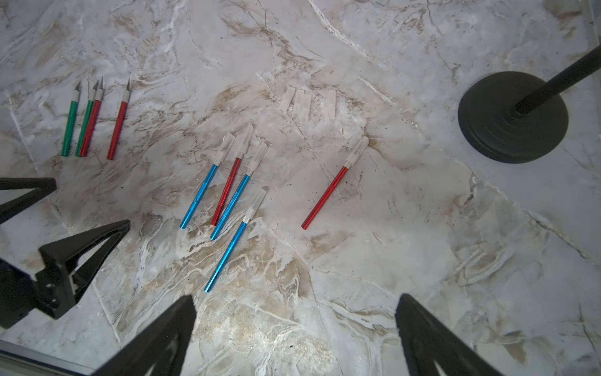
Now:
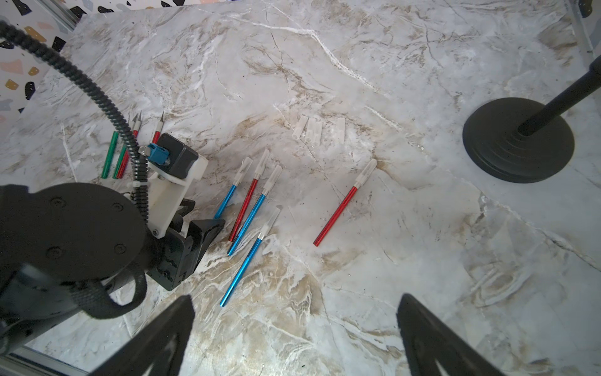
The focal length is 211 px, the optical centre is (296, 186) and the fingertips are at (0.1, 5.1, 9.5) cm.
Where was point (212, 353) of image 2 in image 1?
[199, 337]
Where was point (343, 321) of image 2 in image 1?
[331, 302]
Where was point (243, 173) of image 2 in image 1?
[224, 151]
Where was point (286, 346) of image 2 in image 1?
[274, 328]
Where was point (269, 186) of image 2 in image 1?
[253, 166]
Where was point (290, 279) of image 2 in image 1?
[277, 263]
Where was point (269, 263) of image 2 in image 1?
[255, 247]
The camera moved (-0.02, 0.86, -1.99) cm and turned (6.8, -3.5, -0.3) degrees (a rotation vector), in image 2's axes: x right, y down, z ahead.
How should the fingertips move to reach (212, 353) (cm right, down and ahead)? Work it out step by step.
In image 1: (199, 337)
Lens distortion: small
Without the rotation = (199, 337) rotated by (-6.8, 3.5, 0.3) degrees = (205, 373)
Disparity in y = 373 - 353 = 20 px
Pixels from centre = 373 - 186 = 187 px
Depth = (focal length * move down - pixels from centre * move ahead) / disparity = (211 * 0.86 - 187 * (-1.99)) / 20 = (181.46 - (-372.13)) / 20 = 553.59 / 20 = 27.7 cm
Right of the camera: about -10.9 cm
Down from the camera: about 20.4 cm
Offset = (right, down, depth) - fingertips = (-10.9, 20.4, 27.7) - (0.1, 5.1, 9.5) = (-11.0, 15.3, 18.2) cm
Between the fingers? no
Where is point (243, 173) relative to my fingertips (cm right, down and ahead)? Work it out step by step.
In image 1: (224, 151)
Lens distortion: small
Without the rotation = (224, 151) rotated by (-6.8, 3.5, 0.3) degrees = (239, 176)
Disparity in x = 239 - 243 = -4 px, too small to triangulate
Depth: about 33.7 cm
Right of the camera = (x - centre x) * depth / focal length = (243 - 296) * 33.7 / 211 = -8.5 cm
Down from the camera = (y - centre y) * depth / focal length = (173 - 186) * 33.7 / 211 = -2.1 cm
Offset = (right, down, depth) - fingertips = (-8.5, -2.1, 33.7) - (0.1, 5.1, 9.5) = (-8.6, -7.2, 24.2) cm
Between the fingers? no
